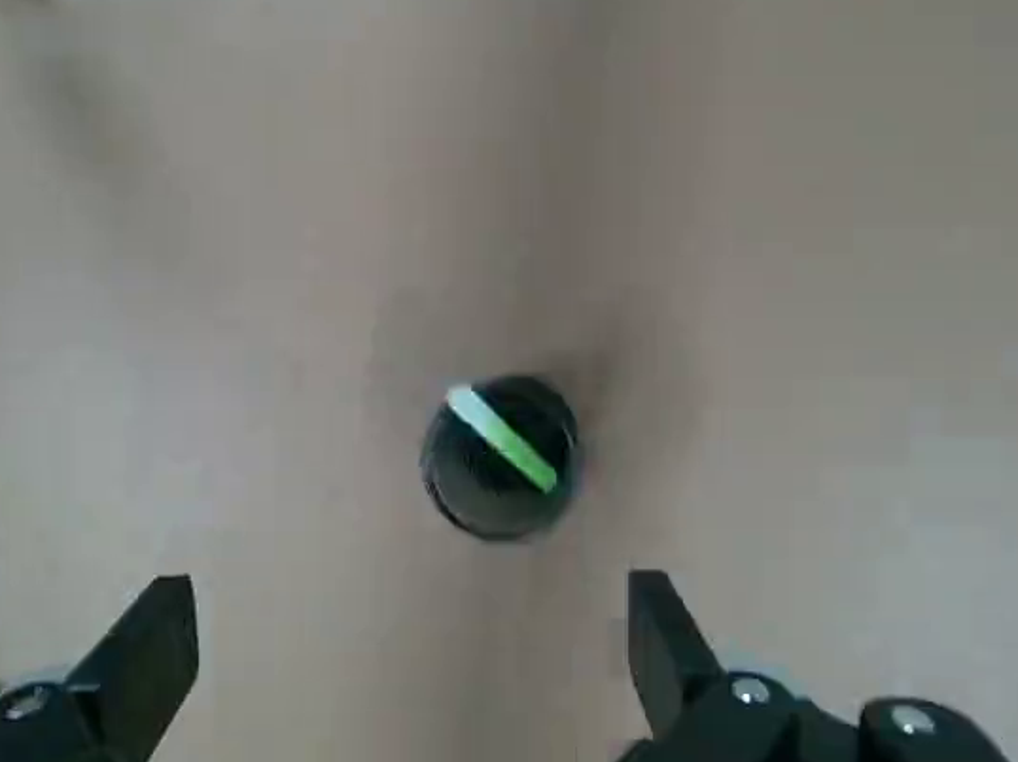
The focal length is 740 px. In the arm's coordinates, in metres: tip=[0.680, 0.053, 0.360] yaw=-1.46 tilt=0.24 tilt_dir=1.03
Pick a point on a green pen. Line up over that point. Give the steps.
Green pen: at (504, 437)
Where the gripper would land: (541, 416)
Gap right in the picture ≈ -0.018 m
Gap up in the picture ≈ -0.008 m
Picture right, in the arm's axes = (cos(yaw), sin(yaw)) = (cos(-1.46), sin(-1.46)) = (0.111, -0.994)
Picture up, in the arm's axes = (-sin(yaw), cos(yaw)) = (0.994, 0.111)
Move = gap right × picture right + gap up × picture up = -0.018 × (0.111, -0.994) + (-0.008) × (0.994, 0.111) = (-0.010, 0.017) m
New position = tip + move = (0.680, 0.053) + (-0.010, 0.017) = (0.670, 0.070) m
Length of the move = √((-0.010)² + 0.017²) = 0.01972 m
Lined up before moving (within 0.02 m)? 0.01972 < 0.02, so yes
